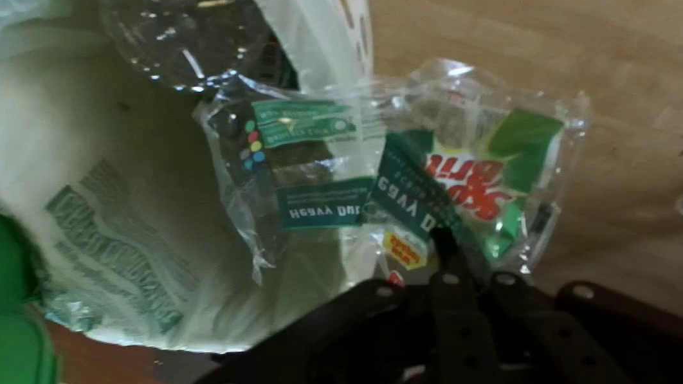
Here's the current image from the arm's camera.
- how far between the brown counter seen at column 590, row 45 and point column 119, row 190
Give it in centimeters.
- 36.2 cm.
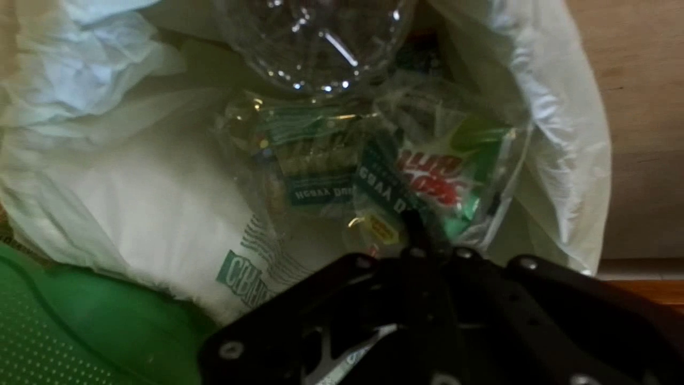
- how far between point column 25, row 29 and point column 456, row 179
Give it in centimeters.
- 14.6 cm.
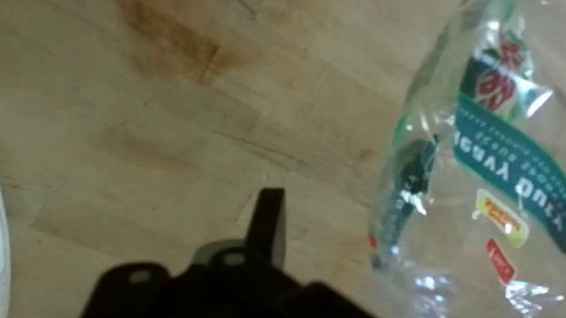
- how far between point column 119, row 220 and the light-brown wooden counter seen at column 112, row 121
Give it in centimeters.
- 6.0 cm.
